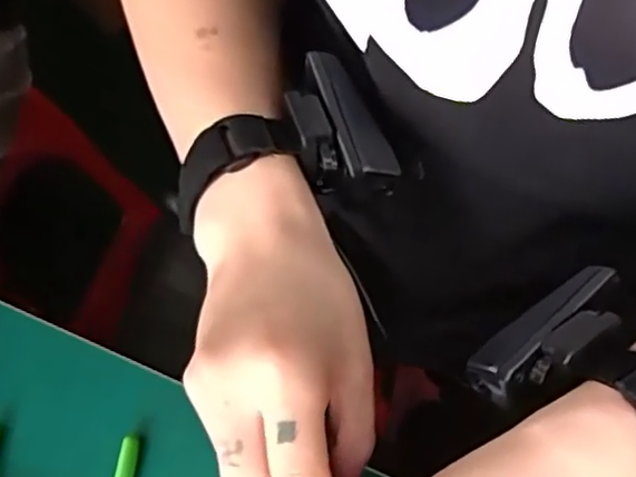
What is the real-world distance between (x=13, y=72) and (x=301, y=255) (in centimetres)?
58.5

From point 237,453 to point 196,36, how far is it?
21.0 centimetres

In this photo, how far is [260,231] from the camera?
0.293m

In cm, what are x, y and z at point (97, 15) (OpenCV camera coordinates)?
(-41.7, -41.3, 148.9)

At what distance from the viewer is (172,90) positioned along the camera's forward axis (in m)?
0.364

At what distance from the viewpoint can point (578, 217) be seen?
0.365 meters

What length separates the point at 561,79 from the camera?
29.4cm

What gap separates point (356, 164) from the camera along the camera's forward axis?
1.016 ft

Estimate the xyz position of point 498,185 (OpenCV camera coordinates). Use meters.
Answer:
(0.093, -0.024, 0.345)

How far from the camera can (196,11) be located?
362mm

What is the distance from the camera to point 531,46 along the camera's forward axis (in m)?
0.290

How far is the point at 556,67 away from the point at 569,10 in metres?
0.025

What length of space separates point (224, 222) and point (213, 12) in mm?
112

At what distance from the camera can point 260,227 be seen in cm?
29.4

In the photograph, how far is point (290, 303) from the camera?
253 mm

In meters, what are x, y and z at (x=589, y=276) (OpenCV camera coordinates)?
(0.114, 0.017, 0.272)
